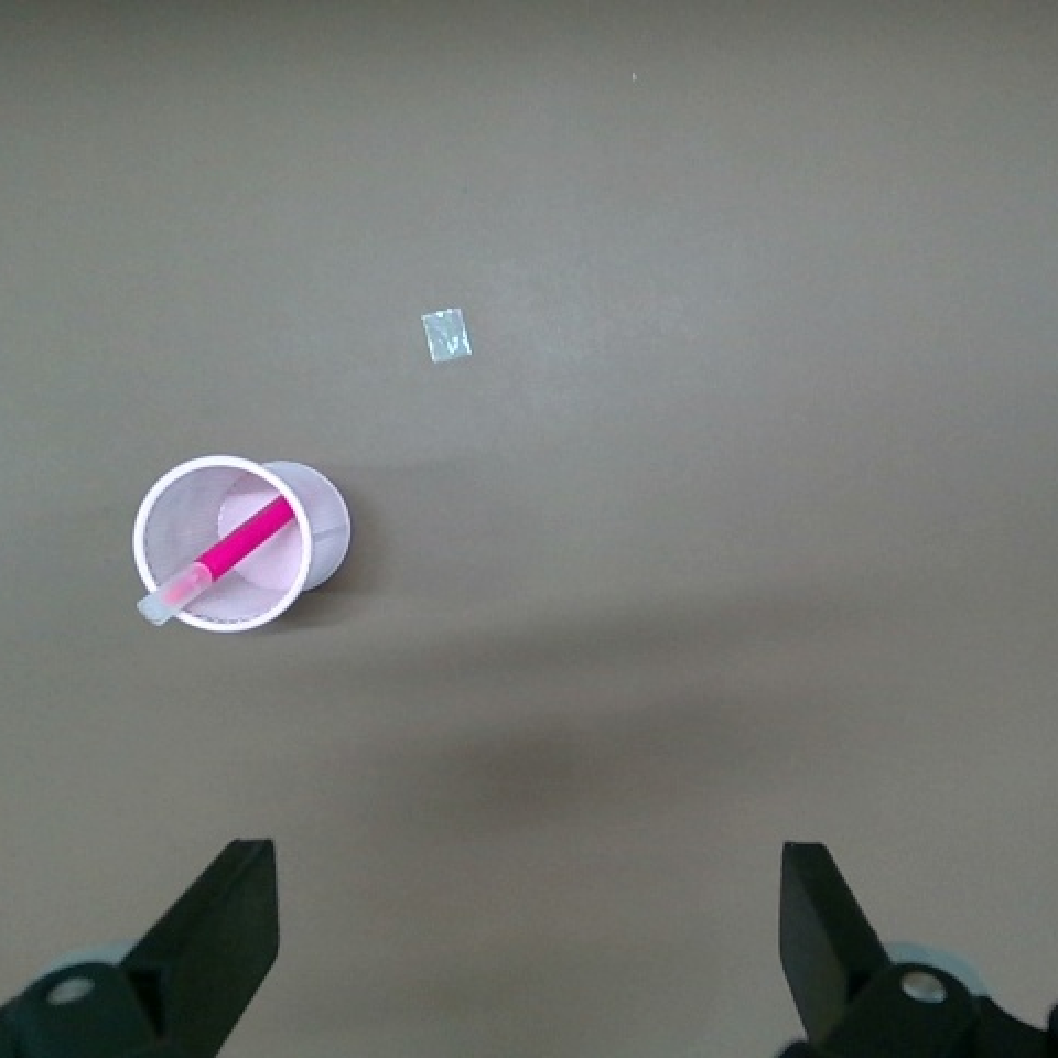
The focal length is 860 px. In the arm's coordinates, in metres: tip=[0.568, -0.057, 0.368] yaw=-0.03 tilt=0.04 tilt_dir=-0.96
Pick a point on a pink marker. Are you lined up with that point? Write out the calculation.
Pink marker: pixel (219, 560)
Spot straight below the gripper: (556, 566)
Error right in the picture ≈ -0.177 m
Error up in the picture ≈ 0.020 m
Picture right, in the arm's axes = (cos(yaw), sin(yaw)) = (cos(-0.03), sin(-0.03)) = (1.000, -0.030)
Picture up, in the arm's axes = (-sin(yaw), cos(yaw)) = (0.030, 1.000)
Move = error right · picture right + error up · picture up = -0.177 · (1.000, -0.030) + 0.020 · (0.030, 1.000) = (-0.176, 0.025) m
Goal = tip + move = (0.568, -0.057) + (-0.176, 0.025) = (0.392, -0.032) m
Distance to move = √((-0.176)² + 0.025²) = 0.178 m
Lined up (within 0.02 m)? 0.178 ≥ 0.02, so no
